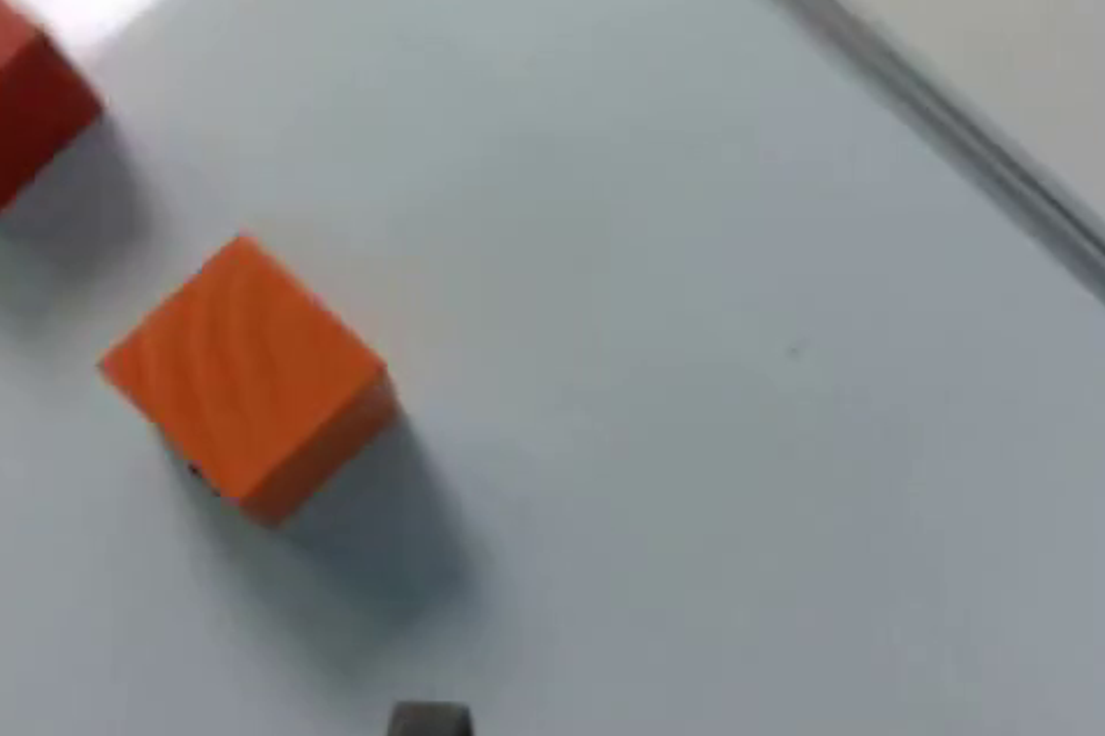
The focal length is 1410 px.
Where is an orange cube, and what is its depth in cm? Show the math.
Position in the image: (256, 384)
Endpoints: (182, 451), (328, 312)
Apparent size = sqrt((328 - 182)^2 + (451 - 312)^2) = 202 px
True size: about 4.7 cm
Depth = focal length * true size / apparent size = 1410 * 4.7 / 202 = 32.8 cm
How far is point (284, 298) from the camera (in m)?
0.33
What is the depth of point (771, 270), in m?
0.39
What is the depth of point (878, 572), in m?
0.36
